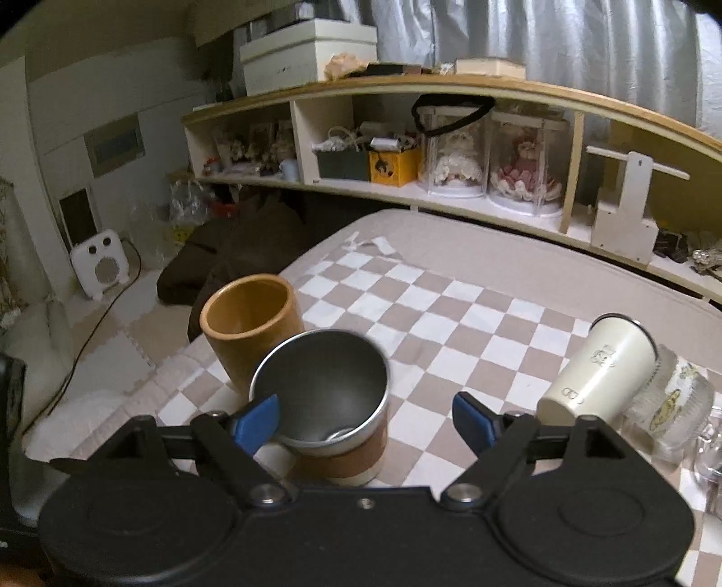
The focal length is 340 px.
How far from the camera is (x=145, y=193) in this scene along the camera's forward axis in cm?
176.9

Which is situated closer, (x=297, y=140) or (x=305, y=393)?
(x=305, y=393)

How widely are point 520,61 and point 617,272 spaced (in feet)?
1.97

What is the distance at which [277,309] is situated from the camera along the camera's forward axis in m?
0.26

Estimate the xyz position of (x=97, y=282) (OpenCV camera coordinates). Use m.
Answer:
(-1.087, -0.120, 1.020)

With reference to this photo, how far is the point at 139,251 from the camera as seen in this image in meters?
1.16

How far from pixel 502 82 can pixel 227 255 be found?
0.72 metres

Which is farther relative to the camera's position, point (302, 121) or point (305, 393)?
point (302, 121)

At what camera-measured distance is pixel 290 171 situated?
3.109ft

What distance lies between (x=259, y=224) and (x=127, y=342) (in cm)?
54.9

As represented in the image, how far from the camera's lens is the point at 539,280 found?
0.49 meters

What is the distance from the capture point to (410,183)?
0.83m

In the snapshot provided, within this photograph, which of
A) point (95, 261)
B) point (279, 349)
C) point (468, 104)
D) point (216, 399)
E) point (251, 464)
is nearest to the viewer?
point (251, 464)

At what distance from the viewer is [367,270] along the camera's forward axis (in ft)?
1.49

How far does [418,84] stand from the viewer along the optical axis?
57.0 centimetres

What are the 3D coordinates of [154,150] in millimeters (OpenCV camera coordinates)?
(-1422, -1082, 1709)

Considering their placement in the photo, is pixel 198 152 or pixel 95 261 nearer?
pixel 95 261

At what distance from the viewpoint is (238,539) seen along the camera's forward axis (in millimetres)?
42

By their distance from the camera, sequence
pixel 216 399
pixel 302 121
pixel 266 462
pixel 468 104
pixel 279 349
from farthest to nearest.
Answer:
pixel 302 121 > pixel 468 104 > pixel 216 399 > pixel 266 462 > pixel 279 349

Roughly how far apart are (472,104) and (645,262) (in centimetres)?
49.6

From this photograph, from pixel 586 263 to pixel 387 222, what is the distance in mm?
420

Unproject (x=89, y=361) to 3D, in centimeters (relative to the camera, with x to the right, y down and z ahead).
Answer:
(-85.5, 14.8, 75.9)

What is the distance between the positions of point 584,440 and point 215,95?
2.65m
